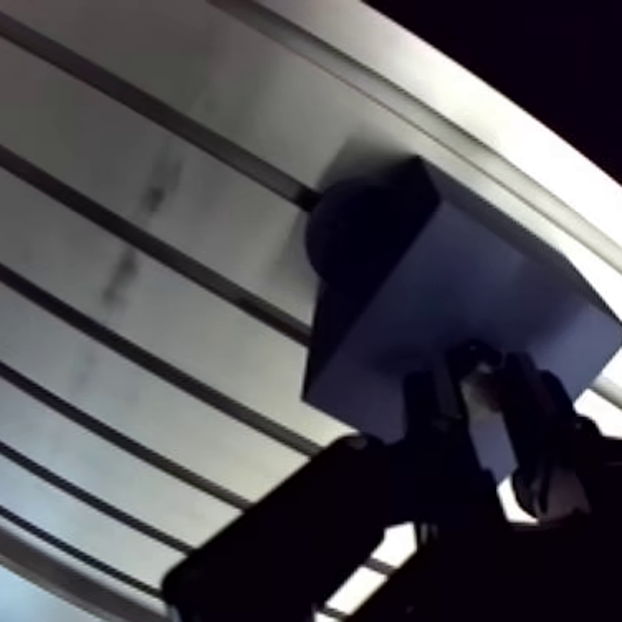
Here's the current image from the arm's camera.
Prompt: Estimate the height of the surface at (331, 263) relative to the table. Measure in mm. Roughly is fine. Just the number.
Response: 16

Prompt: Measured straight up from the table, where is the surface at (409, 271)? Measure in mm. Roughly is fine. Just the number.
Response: 70

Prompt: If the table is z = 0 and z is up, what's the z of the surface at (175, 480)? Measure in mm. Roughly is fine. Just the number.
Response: 0

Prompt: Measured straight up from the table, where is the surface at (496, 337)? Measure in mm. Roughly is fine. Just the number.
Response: 71

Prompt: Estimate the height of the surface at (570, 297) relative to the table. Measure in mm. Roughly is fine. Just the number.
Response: 70

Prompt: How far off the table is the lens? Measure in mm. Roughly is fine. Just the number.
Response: 235

